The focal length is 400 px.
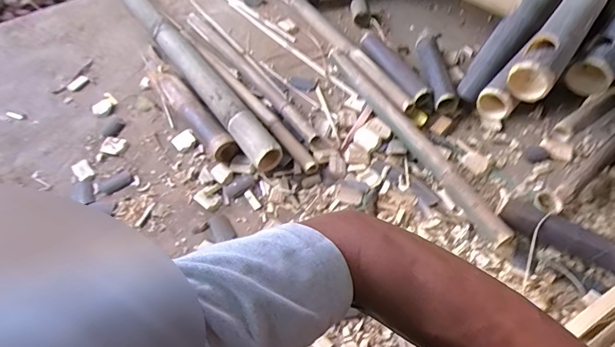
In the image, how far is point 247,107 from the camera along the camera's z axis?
932mm

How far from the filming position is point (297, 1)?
4.103ft

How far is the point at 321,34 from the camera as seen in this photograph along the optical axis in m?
1.164

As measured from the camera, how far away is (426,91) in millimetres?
971

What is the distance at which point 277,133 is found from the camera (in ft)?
3.110

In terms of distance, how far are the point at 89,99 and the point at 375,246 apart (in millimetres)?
1028

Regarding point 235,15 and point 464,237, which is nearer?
point 464,237

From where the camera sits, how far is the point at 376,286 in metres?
0.279

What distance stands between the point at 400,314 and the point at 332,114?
2.501 ft

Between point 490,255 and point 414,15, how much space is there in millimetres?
763

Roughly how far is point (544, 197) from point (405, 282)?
701mm

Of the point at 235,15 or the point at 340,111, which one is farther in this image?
the point at 235,15

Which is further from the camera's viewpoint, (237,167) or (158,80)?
(158,80)

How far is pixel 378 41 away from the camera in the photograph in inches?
43.91

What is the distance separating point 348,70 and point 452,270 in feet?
2.718

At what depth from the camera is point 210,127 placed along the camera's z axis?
38.65 inches

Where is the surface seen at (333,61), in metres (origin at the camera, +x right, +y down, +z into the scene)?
(0.069, -0.303, 1.093)

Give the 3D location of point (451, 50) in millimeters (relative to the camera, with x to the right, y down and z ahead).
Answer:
(394, -336, 1107)

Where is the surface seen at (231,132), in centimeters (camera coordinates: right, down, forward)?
(-17.1, -9.3, 91.3)

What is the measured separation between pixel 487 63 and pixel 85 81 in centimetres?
102.3

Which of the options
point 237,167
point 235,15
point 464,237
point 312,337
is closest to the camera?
point 312,337

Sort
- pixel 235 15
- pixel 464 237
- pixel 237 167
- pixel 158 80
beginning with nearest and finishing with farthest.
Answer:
pixel 464 237 → pixel 237 167 → pixel 158 80 → pixel 235 15

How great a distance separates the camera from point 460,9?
122.8 cm
